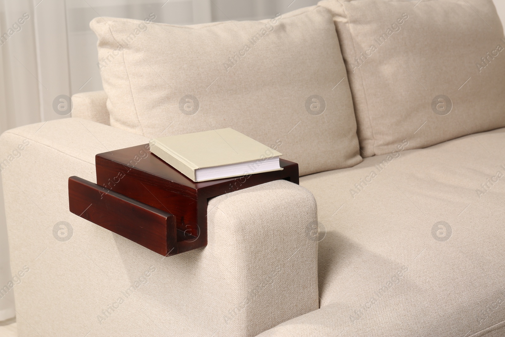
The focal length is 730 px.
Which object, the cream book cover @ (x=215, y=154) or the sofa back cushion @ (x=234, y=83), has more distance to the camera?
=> The sofa back cushion.
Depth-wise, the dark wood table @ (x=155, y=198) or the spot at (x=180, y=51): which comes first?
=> The dark wood table @ (x=155, y=198).
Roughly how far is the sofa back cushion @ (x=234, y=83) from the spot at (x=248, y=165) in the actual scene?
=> 0.52 m.
